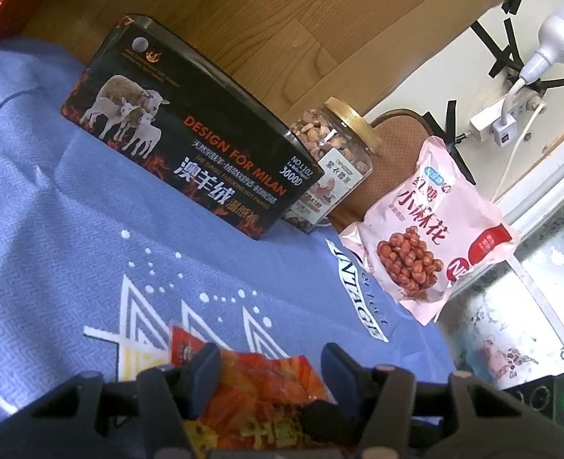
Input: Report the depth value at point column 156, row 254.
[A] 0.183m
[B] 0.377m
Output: A
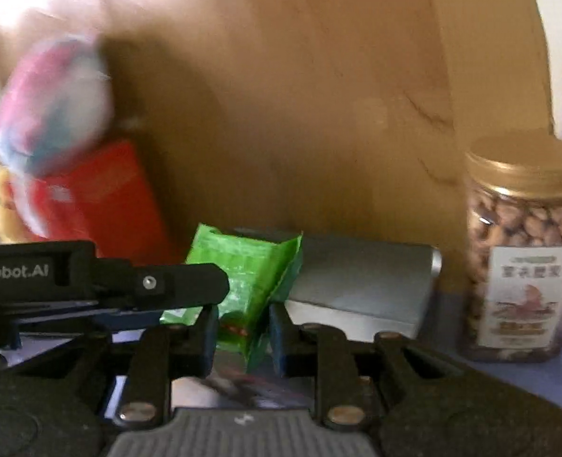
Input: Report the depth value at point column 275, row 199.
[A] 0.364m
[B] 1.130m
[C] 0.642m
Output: A
